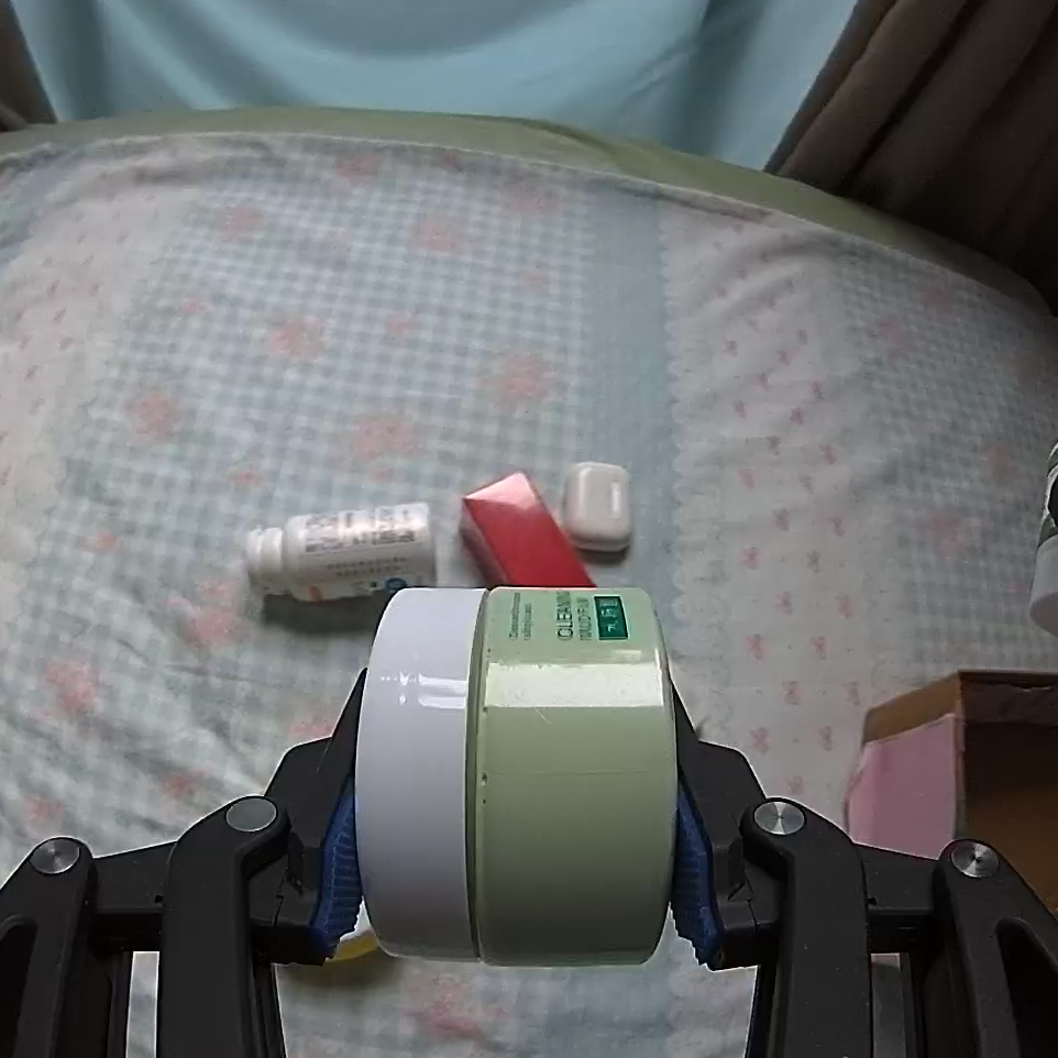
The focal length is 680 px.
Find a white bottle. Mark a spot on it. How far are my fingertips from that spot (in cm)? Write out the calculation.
Where the fingertips would meet: at (516, 694), depth ≈ 13.1 cm
White bottle: at (354, 552), depth ≈ 35.9 cm
Ahead = object depth − fingertip depth = 35.9 − 13.1 = 22.8 cm
Right of the fingertips ≈ -8.8 cm
Down from the fingertips ≈ -1.6 cm
Total distance = √(ahead² + right² + down²) = √(22.8² + (-8.8)² + (-1.6)²) = 24.5 cm
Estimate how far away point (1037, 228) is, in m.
0.66
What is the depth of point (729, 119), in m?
0.79
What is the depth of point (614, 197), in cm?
57.4
